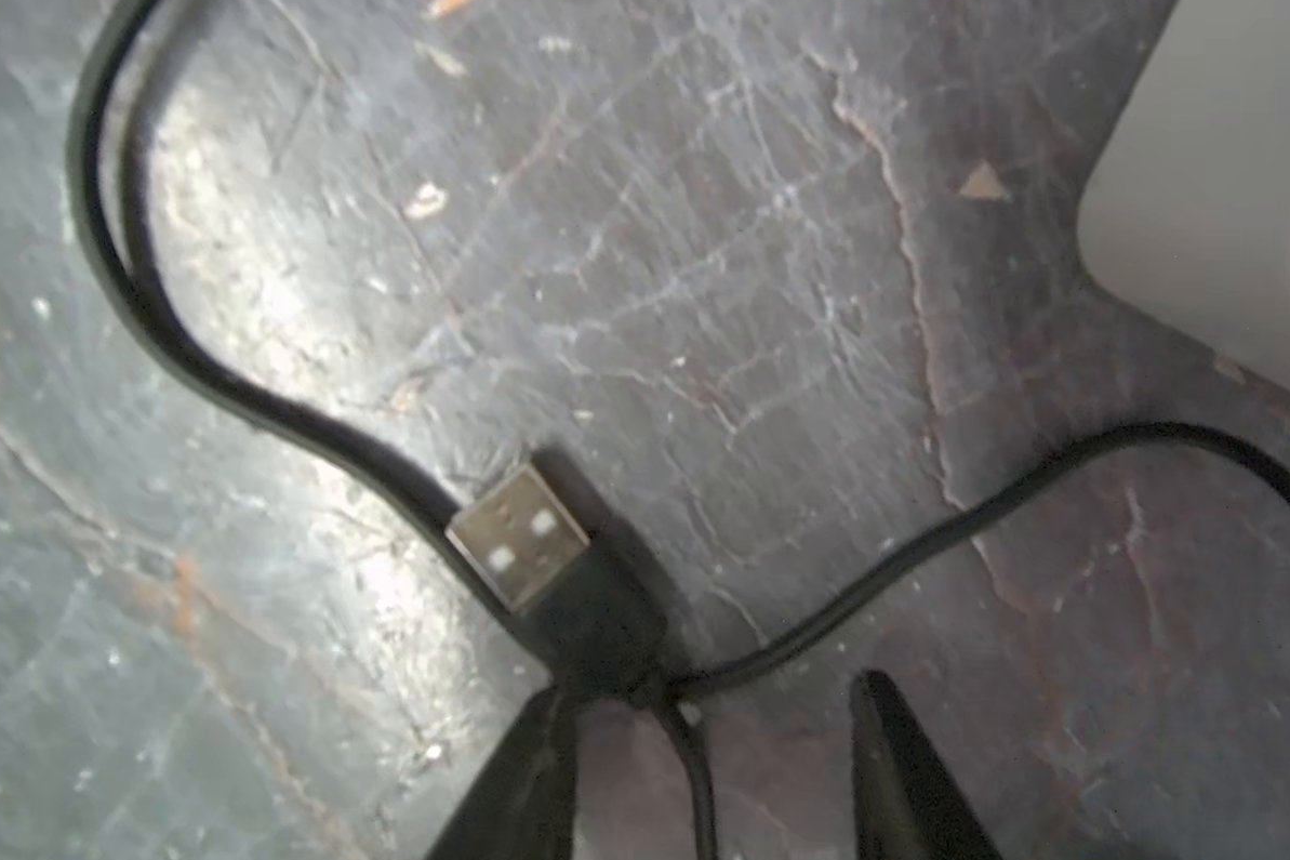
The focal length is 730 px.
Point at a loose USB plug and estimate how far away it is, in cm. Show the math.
Pixel: (520, 541)
Edge pixels: (490, 491), (644, 685)
Apparent span = √((644 − 490)² + (685 − 491)²) = 248 px
Physical span ≈ 3.2 cm
Depth = focal length × physical span / apparent span = 730 × 3.2 / 248 = 9.4 cm
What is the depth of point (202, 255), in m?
0.084
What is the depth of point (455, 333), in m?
0.088
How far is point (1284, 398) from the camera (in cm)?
10.0
